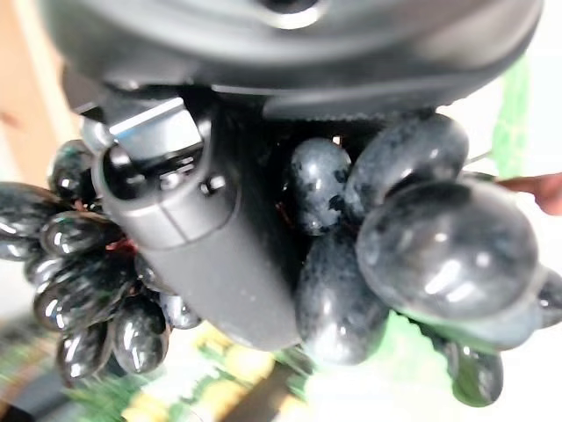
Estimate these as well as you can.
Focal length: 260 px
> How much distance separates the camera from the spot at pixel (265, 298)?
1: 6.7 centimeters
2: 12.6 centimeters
1
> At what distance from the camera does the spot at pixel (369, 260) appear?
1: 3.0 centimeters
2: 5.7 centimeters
2
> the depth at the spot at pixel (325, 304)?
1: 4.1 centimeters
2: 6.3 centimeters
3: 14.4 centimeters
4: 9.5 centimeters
2
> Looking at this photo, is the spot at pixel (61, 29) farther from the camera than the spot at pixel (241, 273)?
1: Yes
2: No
2
